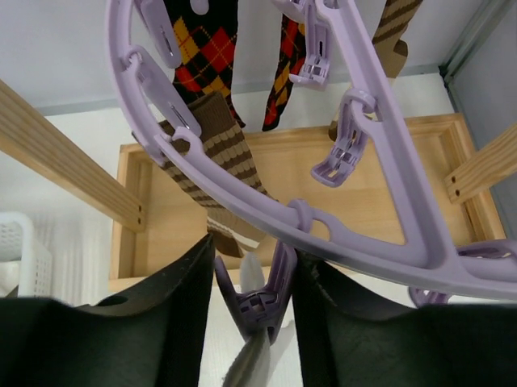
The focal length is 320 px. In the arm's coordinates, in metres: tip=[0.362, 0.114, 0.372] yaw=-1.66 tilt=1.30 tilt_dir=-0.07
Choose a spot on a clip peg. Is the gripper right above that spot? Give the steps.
Clip peg: at (258, 302)
Where the gripper would land: (250, 239)
Offset right in the image ≈ 0.005 m
Offset up in the image ≈ -0.029 m
Image right, in the arm's axes = (cos(yaw), sin(yaw)) = (cos(-1.66), sin(-1.66)) = (-0.089, -0.996)
Image up, in the arm's axes = (-sin(yaw), cos(yaw)) = (0.996, -0.089)
Move = offset right · image right + offset up · image up = 0.005 · (-0.089, -0.996) + (-0.029) · (0.996, -0.089) = (-0.029, -0.002) m
New position = tip + move = (0.362, 0.114) + (-0.029, -0.002) = (0.333, 0.112) m
Length of the move = √((-0.029)² + (-0.002)²) = 0.029 m
Lined up (within 0.02 m)? 0.029 ≥ 0.02, so no
